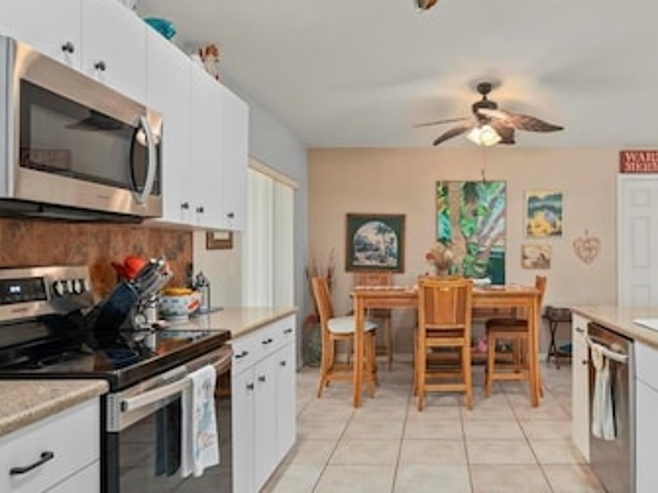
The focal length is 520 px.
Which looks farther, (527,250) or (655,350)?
(527,250)

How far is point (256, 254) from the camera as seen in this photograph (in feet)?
15.3

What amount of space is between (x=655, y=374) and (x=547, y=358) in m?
3.80

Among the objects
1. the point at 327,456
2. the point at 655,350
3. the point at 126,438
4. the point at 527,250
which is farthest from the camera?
the point at 527,250

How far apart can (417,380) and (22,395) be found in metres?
3.16

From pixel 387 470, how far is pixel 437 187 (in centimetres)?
344

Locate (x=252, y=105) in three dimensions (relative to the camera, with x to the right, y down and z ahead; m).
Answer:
(-0.56, -1.13, 4.26)

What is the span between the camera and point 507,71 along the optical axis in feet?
11.7

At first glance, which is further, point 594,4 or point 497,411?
point 497,411

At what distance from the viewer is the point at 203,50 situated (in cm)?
287

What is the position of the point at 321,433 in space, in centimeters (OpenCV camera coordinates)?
(-1, 121, 353)

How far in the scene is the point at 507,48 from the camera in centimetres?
317

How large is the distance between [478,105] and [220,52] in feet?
5.93

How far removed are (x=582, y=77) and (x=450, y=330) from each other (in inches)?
88.5

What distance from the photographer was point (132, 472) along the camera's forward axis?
4.88ft

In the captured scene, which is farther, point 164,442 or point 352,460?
point 352,460

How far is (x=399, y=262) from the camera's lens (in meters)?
5.71

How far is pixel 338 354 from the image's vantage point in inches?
230

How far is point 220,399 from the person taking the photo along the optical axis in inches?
79.9

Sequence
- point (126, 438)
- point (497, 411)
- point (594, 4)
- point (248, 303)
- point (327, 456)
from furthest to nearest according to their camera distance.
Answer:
point (248, 303) → point (497, 411) → point (327, 456) → point (594, 4) → point (126, 438)

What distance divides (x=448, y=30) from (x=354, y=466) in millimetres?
2583

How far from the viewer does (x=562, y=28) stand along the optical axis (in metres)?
2.88

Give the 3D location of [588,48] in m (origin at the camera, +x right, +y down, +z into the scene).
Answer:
(1.72, -1.32, 3.12)
